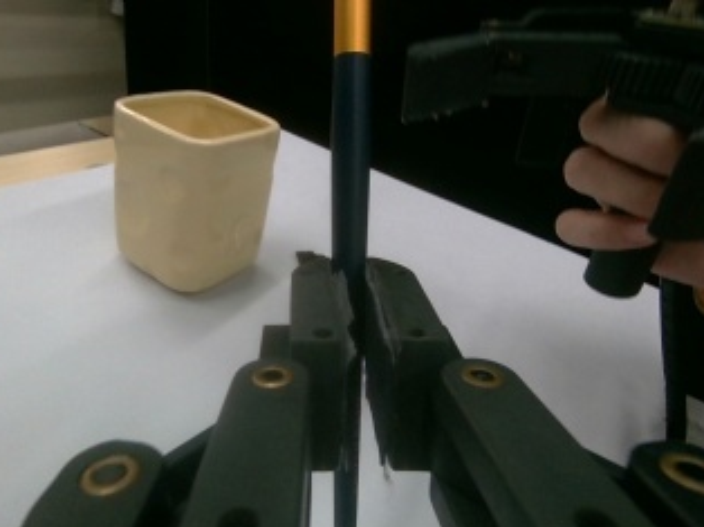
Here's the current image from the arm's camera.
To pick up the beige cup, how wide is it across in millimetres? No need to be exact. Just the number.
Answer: 97
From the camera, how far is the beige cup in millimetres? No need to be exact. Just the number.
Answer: 265
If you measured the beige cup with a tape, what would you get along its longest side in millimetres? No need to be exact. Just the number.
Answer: 138
